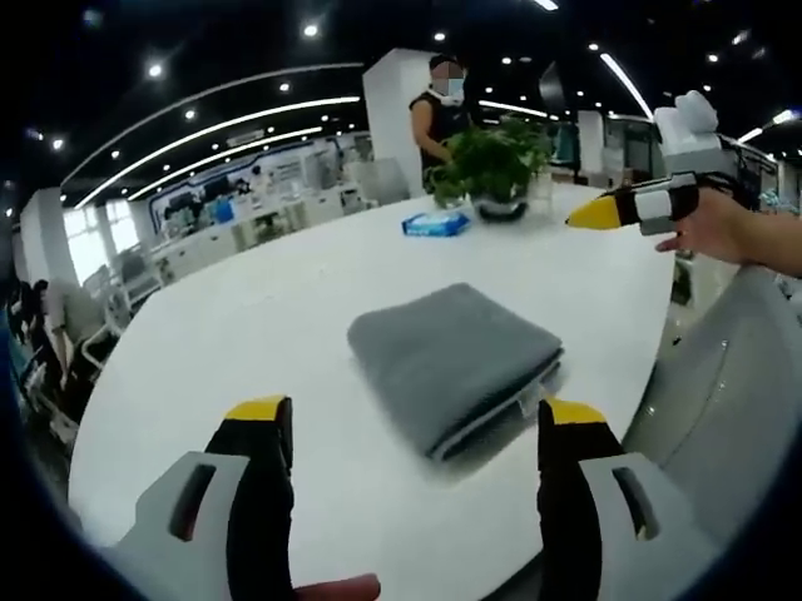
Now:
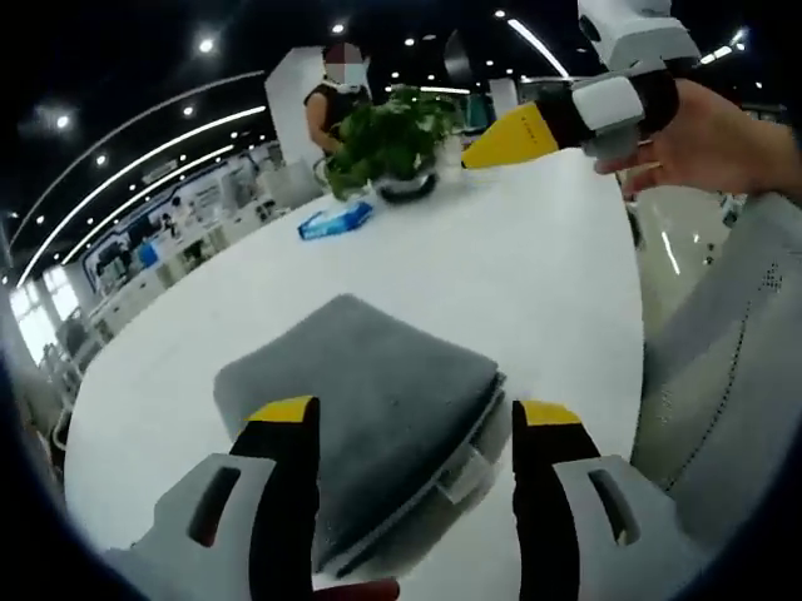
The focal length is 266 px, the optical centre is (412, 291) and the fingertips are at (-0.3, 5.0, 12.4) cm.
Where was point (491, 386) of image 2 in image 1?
[554, 355]
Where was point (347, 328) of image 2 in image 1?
[467, 305]
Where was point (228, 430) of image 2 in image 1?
[363, 365]
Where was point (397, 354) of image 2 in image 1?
[498, 327]
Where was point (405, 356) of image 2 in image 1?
[503, 328]
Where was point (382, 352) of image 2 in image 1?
[491, 322]
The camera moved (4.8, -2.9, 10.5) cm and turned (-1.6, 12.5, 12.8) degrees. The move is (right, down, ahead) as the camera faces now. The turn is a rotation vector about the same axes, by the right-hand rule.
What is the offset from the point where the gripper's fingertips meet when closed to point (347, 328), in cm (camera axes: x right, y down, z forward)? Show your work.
Same point in image 1: (467, 305)
Lens distortion: small
Corrected for the turn = (467, 305) rotated by (1.6, -12.5, -12.8) degrees = (410, 292)
Shift in x = 410 - 347 = 63 px
Pixels from centre = 410 - 412 = -2 px
Depth = (focal length * move right - pixels from centre * move ahead) / shift = (266 * 4.8 - (-2) * 10.5) / 63 = (1276.8 - (-21)) / 63 = 1297.8 / 63 = 20.6 cm
Right of the camera = (x - centre x) * depth / focal length = (347 - 412) * 20.6 / 266 = -5.0 cm
Down from the camera = (y - centre y) * depth / focal length = (328 - 291) * 20.6 / 266 = 2.9 cm
Offset = (right, down, depth) - fingertips = (-5.0, 2.9, 20.6) - (-0.3, 5.0, 12.4) = (-4.7, -2.1, 8.2) cm
Would the fingertips close on that exact spot? no
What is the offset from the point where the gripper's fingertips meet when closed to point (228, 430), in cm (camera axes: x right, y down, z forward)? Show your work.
Same point in image 1: (363, 365)
Lens distortion: too large to triangulate
Depth by eye ≈ 14.8 cm
Right of the camera ≈ -14.2 cm
Down from the camera ≈ 10.7 cm
Offset = (right, down, depth) - fingertips = (-14.2, 10.7, 14.8) - (-0.3, 5.0, 12.4) = (-13.9, 5.7, 2.4) cm
Would the fingertips close on that exact spot? no
